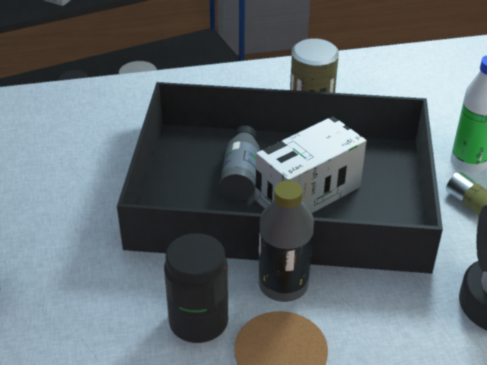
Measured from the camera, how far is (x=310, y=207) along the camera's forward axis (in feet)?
3.389

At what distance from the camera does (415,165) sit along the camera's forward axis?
111.5 cm

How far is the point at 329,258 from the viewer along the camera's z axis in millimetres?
968

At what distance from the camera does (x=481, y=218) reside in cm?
87.9

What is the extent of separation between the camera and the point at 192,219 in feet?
3.109

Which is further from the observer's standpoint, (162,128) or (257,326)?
(162,128)

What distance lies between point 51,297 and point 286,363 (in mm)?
287

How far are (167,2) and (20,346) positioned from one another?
224.2 centimetres

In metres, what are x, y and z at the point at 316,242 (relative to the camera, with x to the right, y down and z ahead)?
(0.087, 0.072, 0.953)

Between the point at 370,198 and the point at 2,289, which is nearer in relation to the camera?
the point at 2,289

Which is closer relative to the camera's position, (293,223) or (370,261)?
(293,223)

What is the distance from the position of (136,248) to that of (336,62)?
38.1 cm

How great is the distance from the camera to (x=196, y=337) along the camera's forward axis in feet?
2.871

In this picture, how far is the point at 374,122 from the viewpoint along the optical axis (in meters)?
1.143

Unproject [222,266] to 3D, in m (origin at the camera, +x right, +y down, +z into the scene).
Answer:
(-0.022, 0.087, 0.832)

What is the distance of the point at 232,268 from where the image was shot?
38.30 inches

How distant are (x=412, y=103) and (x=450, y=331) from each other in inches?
13.77
